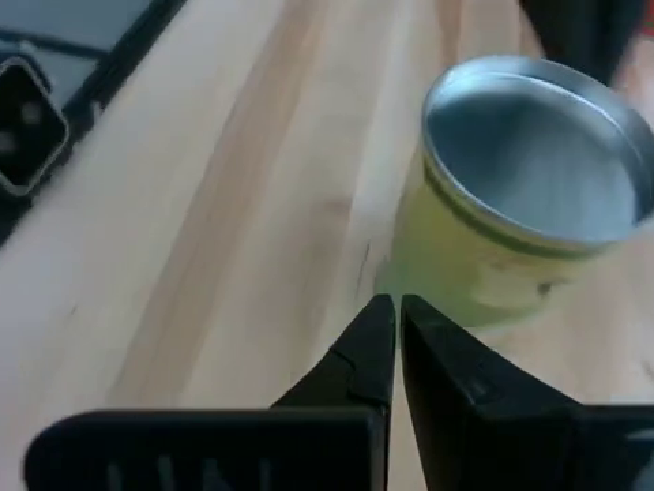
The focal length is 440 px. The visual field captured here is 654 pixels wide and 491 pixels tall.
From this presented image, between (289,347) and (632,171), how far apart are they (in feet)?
0.439

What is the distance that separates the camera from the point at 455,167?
0.111 metres

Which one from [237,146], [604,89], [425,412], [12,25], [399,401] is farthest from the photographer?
[12,25]

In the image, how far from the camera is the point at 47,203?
0.213 metres

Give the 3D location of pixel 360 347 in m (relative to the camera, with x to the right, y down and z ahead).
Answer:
(0.006, 0.017, 0.077)

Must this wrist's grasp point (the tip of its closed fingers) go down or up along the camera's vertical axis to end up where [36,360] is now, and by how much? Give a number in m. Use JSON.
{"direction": "down", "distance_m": 0.026}

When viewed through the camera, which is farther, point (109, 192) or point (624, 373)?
point (109, 192)

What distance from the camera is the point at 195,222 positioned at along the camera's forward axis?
211 millimetres

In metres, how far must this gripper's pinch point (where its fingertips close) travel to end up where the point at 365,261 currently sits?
0.096

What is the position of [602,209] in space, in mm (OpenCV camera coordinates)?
(70, -9, 107)

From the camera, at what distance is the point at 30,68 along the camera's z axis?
201 millimetres

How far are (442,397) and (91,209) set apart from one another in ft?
0.642

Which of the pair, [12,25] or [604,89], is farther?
[12,25]

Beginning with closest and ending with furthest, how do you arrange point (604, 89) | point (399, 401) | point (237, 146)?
point (604, 89) < point (399, 401) < point (237, 146)

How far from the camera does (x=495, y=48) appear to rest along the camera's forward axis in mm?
302

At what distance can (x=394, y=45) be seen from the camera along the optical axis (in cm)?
29.6

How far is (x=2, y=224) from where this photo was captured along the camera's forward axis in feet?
0.661

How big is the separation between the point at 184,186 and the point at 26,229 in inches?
2.72

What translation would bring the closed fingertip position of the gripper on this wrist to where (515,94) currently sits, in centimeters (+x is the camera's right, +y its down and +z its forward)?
(3.6, -6.2, 1.7)

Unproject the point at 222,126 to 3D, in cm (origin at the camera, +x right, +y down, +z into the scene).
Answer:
(-5.6, -6.5, 24.6)

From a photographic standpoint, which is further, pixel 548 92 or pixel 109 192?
pixel 109 192

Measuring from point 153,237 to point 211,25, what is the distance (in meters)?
0.167

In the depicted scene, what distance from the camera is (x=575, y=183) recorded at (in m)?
0.111

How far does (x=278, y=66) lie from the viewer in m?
0.276

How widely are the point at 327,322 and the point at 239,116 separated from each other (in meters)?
0.131

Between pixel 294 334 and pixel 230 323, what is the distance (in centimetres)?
2.7

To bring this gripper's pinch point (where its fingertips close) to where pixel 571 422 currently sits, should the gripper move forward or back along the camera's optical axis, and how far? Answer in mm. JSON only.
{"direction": "back", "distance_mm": 74}
